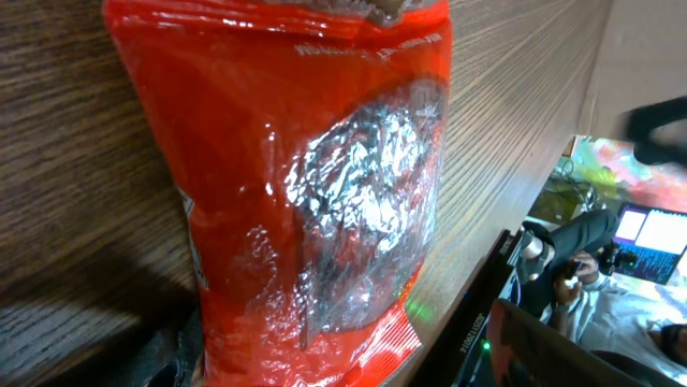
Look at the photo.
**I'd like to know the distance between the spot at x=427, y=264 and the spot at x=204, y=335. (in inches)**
Around 6.6 in.

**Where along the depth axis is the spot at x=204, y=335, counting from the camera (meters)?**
Around 0.096 m.

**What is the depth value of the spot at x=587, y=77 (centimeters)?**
Around 54.9 cm.

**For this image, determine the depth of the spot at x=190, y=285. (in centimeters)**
Around 9.7 cm.

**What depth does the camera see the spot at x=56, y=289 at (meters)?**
Around 0.072 m.

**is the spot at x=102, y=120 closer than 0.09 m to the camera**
Yep.

